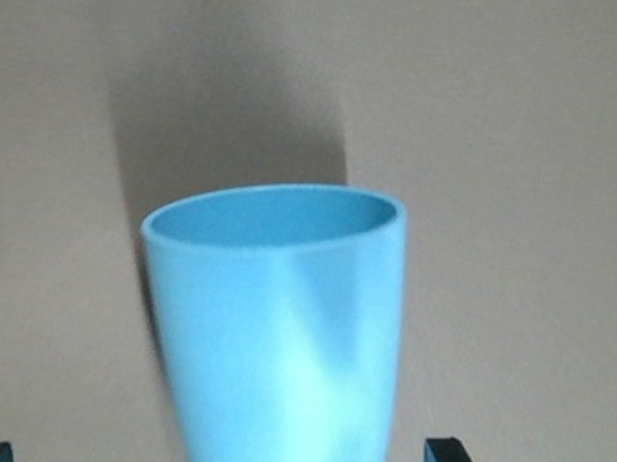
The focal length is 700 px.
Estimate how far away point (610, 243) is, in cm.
25.9
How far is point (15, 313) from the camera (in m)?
0.234
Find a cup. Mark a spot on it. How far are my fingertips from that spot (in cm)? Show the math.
Where the fingertips would meet: at (221, 452), depth: about 16.4 cm
Cup: at (276, 277), depth: about 17.9 cm
Forward = object depth - fingertip depth = 17.9 - 16.4 = 1.5 cm
Right of the fingertips: about 1.3 cm
Down from the fingertips: about -4.0 cm
Straight-line distance = sqrt(forward^2 + right^2 + down^2) = sqrt(1.5^2 + 1.3^2 + (-4.0)^2) = 4.5 cm
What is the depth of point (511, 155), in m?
0.250
